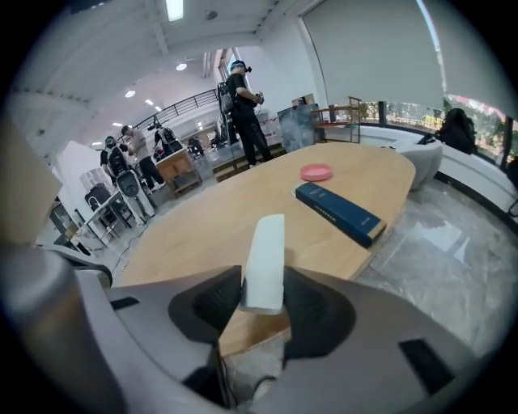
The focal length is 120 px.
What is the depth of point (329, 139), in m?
1.76
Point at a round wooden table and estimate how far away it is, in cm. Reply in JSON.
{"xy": [211, 217], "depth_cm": 28.9}
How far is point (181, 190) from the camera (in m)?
2.17
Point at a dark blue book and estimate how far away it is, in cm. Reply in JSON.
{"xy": [341, 213], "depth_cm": 16.1}
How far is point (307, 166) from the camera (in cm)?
33.1
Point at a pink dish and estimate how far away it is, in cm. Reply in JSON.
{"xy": [316, 173], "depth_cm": 30.2}
